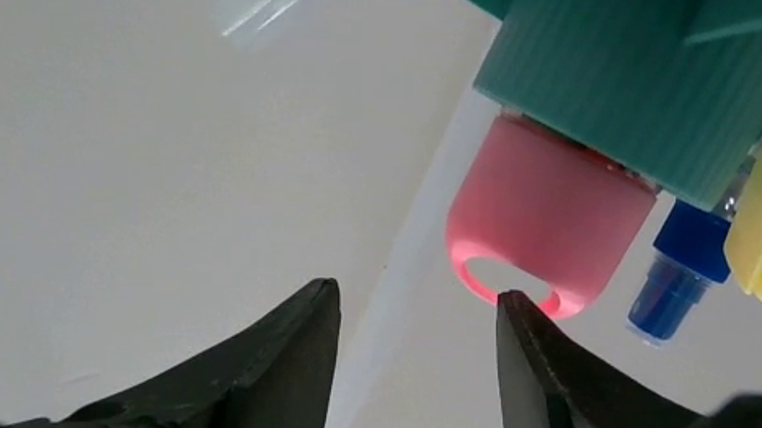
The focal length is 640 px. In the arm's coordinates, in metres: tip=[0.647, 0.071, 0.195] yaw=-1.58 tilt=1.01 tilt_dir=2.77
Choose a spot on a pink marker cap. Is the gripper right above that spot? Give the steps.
Pink marker cap: pixel (547, 208)
Where the gripper would land: (470, 198)
Error right in the picture ~ 0.014 m
Error up in the picture ~ 0.009 m
Picture right, in the arm's axes = (cos(yaw), sin(yaw)) = (cos(-1.58), sin(-1.58)) = (-0.009, -1.000)
Picture up, in the arm's axes = (-sin(yaw), cos(yaw)) = (1.000, -0.009)
Move = error right * picture right + error up * picture up = 0.014 * (-0.009, -1.000) + 0.009 * (1.000, -0.009) = (0.009, -0.014) m
Target = tip + move = (0.647, 0.071) + (0.009, -0.014) = (0.656, 0.057) m
Distance to move = sqrt(0.009**2 + (-0.014)**2) = 0.017 m
Lined up (within 0.02 m)? 0.017 < 0.02, so yes
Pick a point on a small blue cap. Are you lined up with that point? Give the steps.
Small blue cap: pixel (689, 263)
Where the gripper would land: (470, 198)
Error right in the picture ~ 0.063 m
Error up in the picture ~ -0.024 m
Picture right, in the arm's axes = (cos(yaw), sin(yaw)) = (cos(-1.58), sin(-1.58)) = (-0.009, -1.000)
Picture up, in the arm's axes = (-sin(yaw), cos(yaw)) = (1.000, -0.009)
Move = error right * picture right + error up * picture up = 0.063 * (-0.009, -1.000) + (-0.024) * (1.000, -0.009) = (-0.025, -0.063) m
Target = tip + move = (0.647, 0.071) + (-0.025, -0.063) = (0.622, 0.008) m
Distance to move = sqrt((-0.025)**2 + (-0.063)**2) = 0.068 m
Lined up (within 0.02 m)? 0.068 >= 0.02, so no
